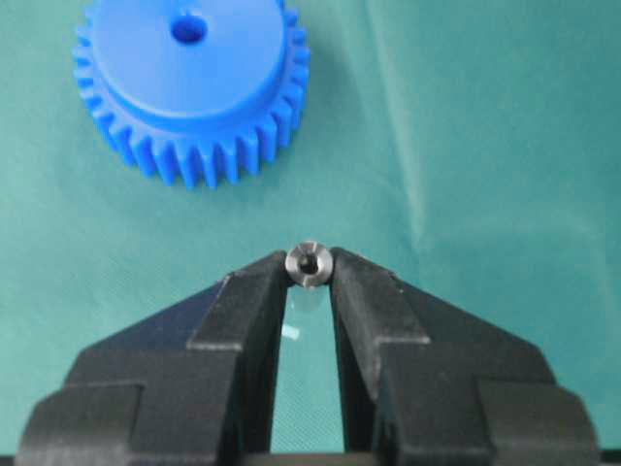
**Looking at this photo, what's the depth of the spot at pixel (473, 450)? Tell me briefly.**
Maybe 3 inches.

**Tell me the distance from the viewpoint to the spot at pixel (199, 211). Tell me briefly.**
Maybe 10 inches.

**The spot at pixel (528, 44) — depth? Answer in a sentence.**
That's 12 inches.

